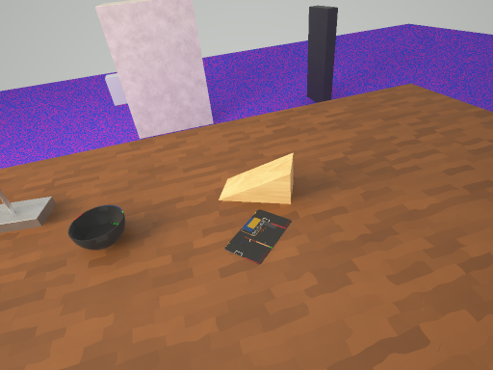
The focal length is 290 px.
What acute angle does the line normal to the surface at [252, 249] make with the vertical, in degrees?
0
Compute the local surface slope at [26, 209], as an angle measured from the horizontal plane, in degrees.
0
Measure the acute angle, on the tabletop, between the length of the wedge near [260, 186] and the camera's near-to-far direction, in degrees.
75
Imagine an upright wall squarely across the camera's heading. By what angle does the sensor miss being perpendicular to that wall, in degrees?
55
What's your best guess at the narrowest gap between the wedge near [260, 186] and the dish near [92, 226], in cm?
13.6
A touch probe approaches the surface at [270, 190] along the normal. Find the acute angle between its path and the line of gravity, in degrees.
90
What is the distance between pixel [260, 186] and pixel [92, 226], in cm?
24.8
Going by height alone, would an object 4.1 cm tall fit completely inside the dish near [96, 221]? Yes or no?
No.
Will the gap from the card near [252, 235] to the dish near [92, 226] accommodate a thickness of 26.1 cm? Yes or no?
No.
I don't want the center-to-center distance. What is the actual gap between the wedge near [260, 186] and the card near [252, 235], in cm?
1.7
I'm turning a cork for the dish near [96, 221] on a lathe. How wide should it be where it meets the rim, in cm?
6.8
